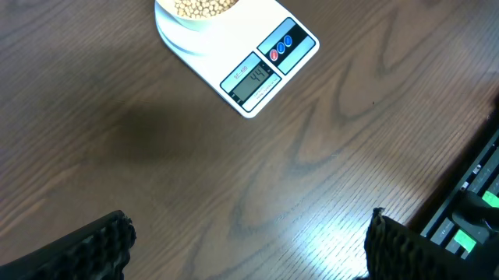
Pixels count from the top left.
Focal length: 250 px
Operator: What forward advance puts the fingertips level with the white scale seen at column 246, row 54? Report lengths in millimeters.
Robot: approximately 288 millimeters
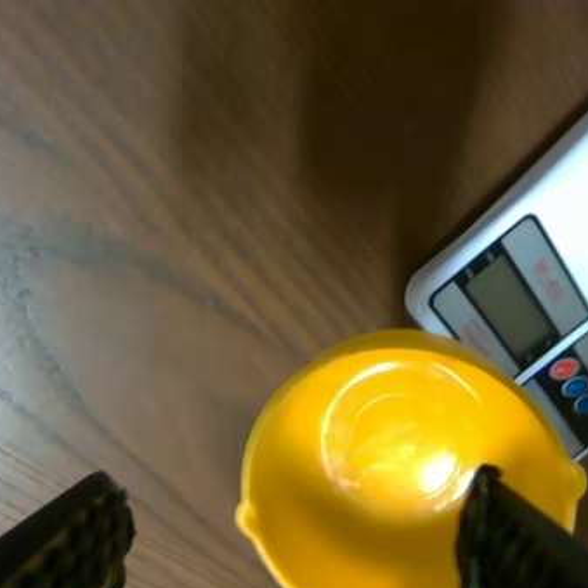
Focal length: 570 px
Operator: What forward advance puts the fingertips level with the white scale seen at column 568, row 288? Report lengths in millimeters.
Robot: approximately 154 millimeters
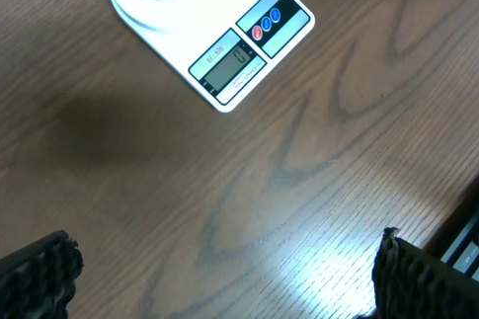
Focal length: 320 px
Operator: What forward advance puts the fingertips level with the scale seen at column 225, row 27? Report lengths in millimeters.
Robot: approximately 290 millimeters
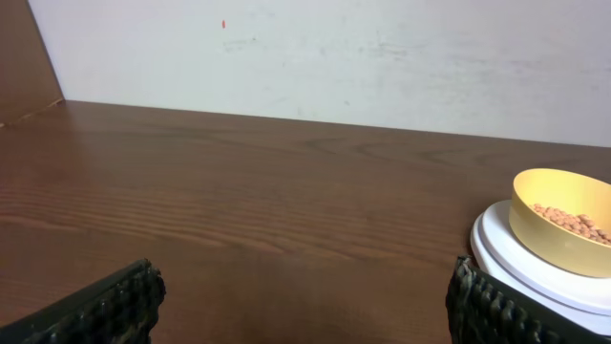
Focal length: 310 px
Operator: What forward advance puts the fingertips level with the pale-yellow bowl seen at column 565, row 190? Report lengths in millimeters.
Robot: approximately 212 millimeters
